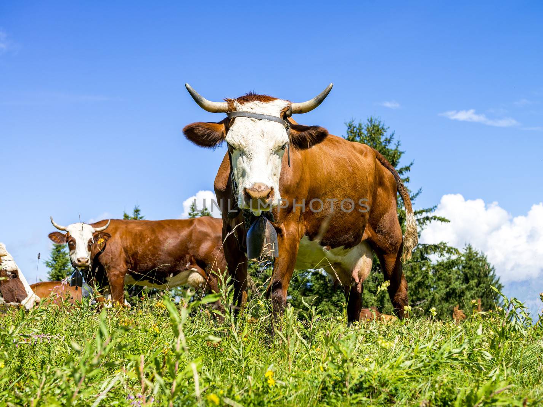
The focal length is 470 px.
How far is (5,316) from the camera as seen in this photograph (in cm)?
387

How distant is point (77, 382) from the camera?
1.48m

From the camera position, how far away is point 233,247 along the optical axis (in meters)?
4.81

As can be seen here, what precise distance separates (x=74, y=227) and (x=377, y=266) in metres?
14.1

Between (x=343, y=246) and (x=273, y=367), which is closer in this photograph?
(x=273, y=367)

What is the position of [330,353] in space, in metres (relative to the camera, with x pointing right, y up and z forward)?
(0.25, -0.63, 1.96)

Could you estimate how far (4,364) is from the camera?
7.74ft

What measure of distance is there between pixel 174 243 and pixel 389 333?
402 inches

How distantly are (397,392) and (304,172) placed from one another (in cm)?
328

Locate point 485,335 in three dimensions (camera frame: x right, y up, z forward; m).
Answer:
(1.33, -0.82, 2.88)

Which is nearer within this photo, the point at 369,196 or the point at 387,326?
the point at 387,326

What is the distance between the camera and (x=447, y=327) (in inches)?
137

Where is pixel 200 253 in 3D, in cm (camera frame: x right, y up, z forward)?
(-200, -142, 1316)

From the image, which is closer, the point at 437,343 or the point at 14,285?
the point at 437,343

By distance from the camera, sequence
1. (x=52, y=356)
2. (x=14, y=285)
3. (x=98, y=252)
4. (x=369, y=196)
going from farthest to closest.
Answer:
(x=98, y=252) → (x=14, y=285) → (x=369, y=196) → (x=52, y=356)

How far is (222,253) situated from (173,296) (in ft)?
19.1

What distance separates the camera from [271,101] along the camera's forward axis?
4798 millimetres

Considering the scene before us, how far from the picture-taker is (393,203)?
6.87 m

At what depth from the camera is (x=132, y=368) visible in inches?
88.8

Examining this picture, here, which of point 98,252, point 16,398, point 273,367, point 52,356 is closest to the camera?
point 16,398

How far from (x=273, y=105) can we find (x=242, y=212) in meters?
1.15

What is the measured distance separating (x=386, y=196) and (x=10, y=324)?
510cm

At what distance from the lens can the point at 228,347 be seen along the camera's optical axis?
2493 millimetres
